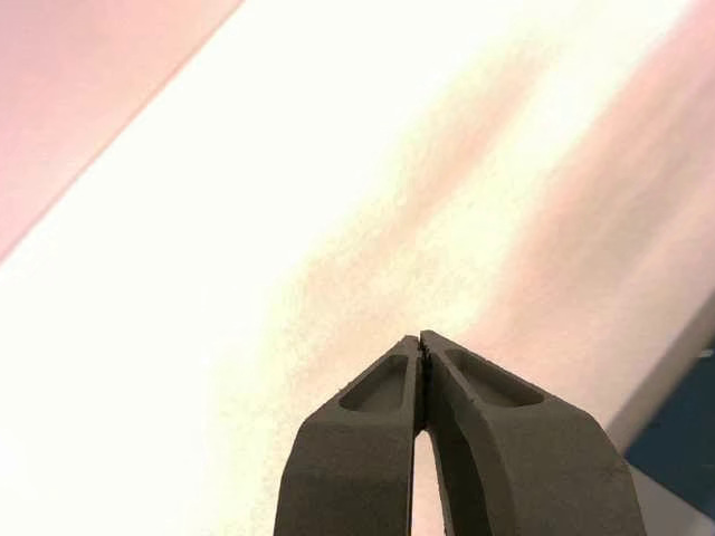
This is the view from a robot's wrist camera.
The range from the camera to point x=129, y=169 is 30.9 centimetres.
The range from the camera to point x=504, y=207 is 29.2 centimetres.
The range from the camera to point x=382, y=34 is 30.5 centimetres.
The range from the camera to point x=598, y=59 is 29.5 centimetres.
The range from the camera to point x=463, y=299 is 28.9 centimetres.
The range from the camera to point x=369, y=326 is 29.1 centimetres.
